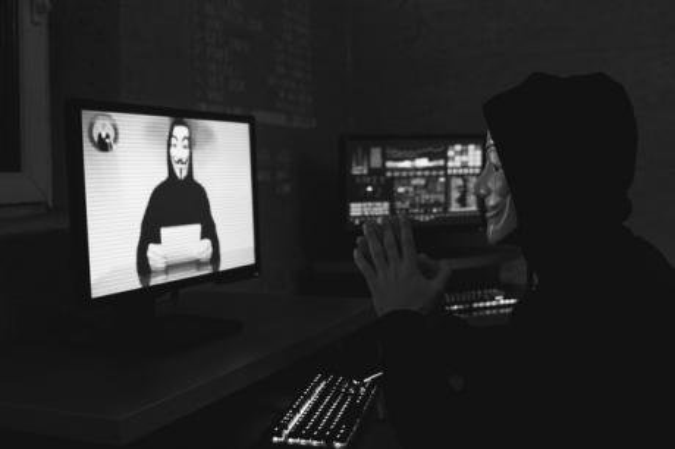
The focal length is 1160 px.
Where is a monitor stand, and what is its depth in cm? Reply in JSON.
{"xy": [162, 327], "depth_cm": 266.2}
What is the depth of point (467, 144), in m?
4.223
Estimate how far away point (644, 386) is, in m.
2.291
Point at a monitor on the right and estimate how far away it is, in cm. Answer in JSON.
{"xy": [413, 178], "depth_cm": 417.7}
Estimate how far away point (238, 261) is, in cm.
288.8
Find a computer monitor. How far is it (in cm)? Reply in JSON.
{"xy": [159, 198], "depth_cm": 262.6}
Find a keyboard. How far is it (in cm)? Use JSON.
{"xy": [479, 303], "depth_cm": 390.3}
